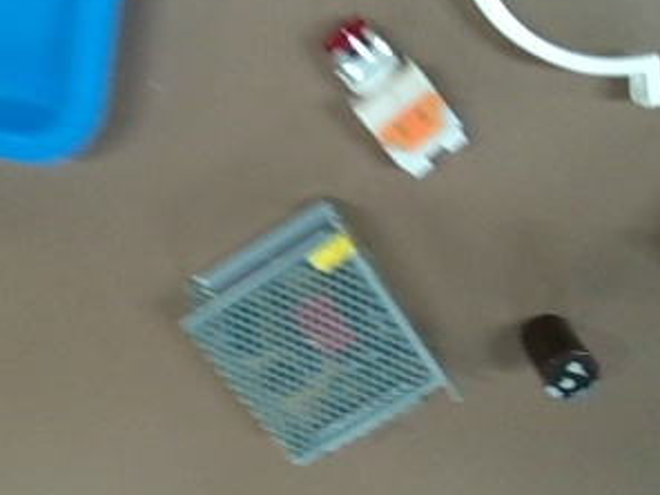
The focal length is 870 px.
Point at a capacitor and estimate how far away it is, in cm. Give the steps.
Location: (560, 355)
Endpoints: (531, 319), (583, 391)
Apparent size = √((583 - 531)² + (391 - 319)²) = 89 px
Physical size ≈ 5.1 cm
Distance from the camera = focal length · physical size / apparent size = 870 · 5.1 / 89 = 49.9 cm
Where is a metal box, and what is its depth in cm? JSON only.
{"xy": [317, 333], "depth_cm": 45.9}
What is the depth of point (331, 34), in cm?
43.8
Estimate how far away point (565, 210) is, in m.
0.471
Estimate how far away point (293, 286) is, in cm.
44.9
